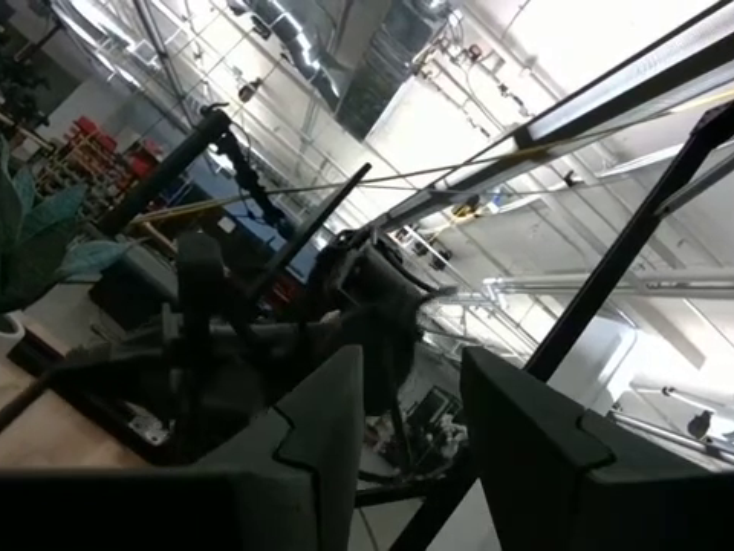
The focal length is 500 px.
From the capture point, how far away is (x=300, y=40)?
3.290m

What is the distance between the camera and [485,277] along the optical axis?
4.292 meters

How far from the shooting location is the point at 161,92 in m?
4.148

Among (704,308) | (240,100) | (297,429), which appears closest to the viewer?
(297,429)

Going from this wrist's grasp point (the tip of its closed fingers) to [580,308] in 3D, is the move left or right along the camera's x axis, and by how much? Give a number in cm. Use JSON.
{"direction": "right", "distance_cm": 31.8}

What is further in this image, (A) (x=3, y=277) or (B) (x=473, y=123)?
(B) (x=473, y=123)

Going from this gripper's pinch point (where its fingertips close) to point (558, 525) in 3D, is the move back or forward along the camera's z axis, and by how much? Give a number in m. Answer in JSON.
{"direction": "back", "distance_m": 0.046}

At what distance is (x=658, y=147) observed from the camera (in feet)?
7.639

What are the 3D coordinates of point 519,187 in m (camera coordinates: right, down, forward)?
(1.017, -0.589, 3.301)

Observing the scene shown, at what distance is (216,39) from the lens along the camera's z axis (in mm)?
4008

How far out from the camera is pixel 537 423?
0.070 meters

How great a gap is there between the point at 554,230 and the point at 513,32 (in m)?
1.451

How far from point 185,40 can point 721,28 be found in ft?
12.961

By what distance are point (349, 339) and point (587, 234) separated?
3199 mm

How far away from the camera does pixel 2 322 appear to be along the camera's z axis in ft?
1.682

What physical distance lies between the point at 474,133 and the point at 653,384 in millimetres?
2424

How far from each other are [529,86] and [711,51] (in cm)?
145.2

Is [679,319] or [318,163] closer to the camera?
[679,319]

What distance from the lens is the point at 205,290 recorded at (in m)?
0.324

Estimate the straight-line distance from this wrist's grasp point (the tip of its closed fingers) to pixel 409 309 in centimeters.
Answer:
20.6

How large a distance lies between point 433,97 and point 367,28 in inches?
22.53

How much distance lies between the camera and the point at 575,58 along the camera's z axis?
2.223 m

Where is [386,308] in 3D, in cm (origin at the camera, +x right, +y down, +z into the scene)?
(1.2, 2.1, 31.4)

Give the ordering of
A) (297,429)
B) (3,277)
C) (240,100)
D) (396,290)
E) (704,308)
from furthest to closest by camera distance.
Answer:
(240,100), (704,308), (3,277), (396,290), (297,429)

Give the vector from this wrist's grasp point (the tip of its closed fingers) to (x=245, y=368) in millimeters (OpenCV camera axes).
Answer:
(-95, 45, 232)

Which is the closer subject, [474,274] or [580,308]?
[580,308]

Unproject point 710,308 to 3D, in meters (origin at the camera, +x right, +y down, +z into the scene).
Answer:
(2.038, 0.195, 2.900)
